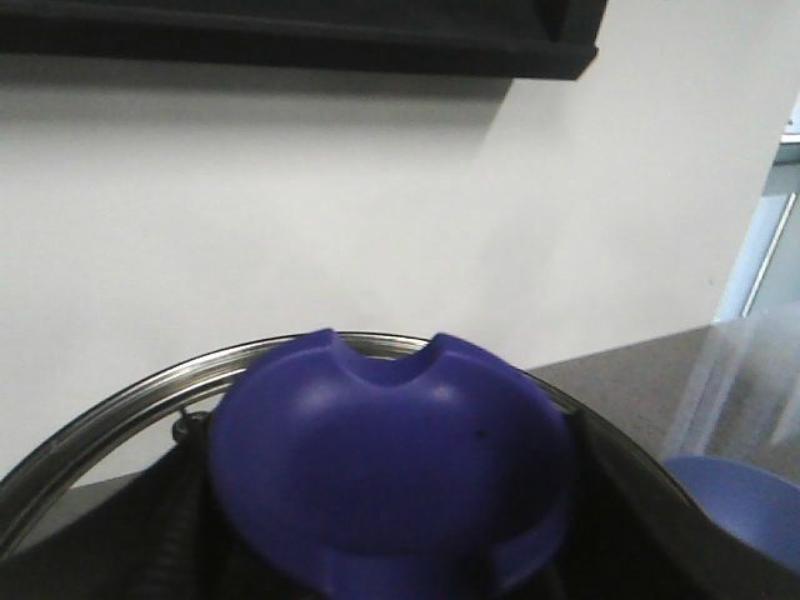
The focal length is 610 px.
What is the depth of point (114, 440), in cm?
16.2
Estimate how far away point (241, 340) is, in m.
0.451
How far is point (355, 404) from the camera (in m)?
0.117
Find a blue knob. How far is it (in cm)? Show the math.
Pixel: (409, 478)
Endpoints: (210, 465), (571, 465)
Apparent size = 571 - 210 = 361 px
Real size: about 6.0 cm
Depth = focal length * real size / apparent size = 610 * 6.0 / 361 = 10.1 cm
